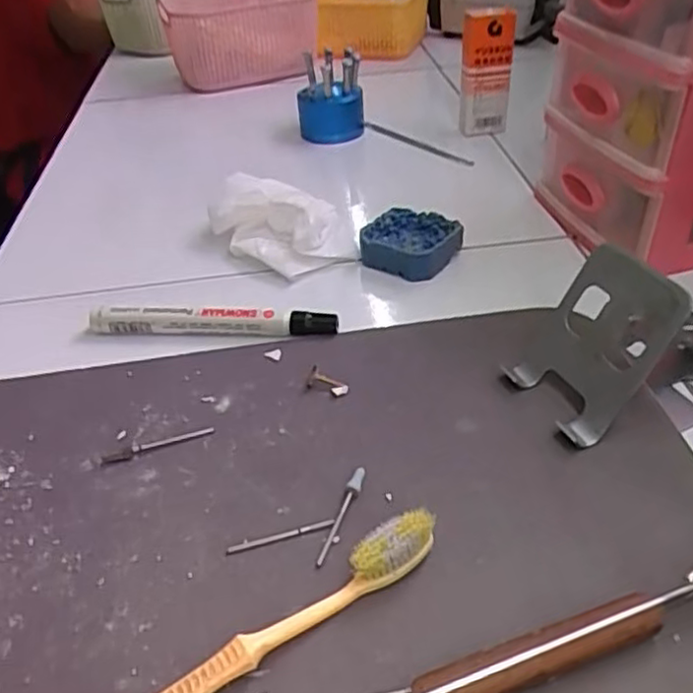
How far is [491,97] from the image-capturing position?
0.573m

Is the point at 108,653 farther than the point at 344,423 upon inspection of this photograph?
No

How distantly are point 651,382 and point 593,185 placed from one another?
15.6 cm

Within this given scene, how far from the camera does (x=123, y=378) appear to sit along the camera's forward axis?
1.206 ft

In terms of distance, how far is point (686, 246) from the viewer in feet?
1.334

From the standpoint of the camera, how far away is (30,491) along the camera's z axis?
1.009 feet

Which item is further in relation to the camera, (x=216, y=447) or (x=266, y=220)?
(x=266, y=220)

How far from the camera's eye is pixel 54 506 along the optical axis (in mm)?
300

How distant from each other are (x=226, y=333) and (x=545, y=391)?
0.581 ft

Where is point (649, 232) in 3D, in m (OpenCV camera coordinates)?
(0.173, -0.065, 0.391)

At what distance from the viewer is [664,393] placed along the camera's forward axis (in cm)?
33.2

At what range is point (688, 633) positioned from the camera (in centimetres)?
23.6

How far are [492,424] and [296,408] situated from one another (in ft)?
0.313

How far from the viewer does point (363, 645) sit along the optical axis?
0.786ft

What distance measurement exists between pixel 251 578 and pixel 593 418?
166 mm

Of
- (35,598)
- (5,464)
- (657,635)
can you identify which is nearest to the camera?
(657,635)

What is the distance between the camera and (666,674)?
228 millimetres

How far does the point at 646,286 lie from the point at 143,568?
0.241 m

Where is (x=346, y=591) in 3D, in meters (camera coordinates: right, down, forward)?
(0.000, 0.090, 0.251)

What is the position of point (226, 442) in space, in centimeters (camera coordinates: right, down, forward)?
(-5.7, 4.5, 32.4)

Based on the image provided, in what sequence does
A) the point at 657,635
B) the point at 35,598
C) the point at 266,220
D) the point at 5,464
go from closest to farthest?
1. the point at 657,635
2. the point at 35,598
3. the point at 5,464
4. the point at 266,220

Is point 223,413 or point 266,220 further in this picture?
point 266,220

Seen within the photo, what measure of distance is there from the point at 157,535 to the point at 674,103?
32.9 centimetres
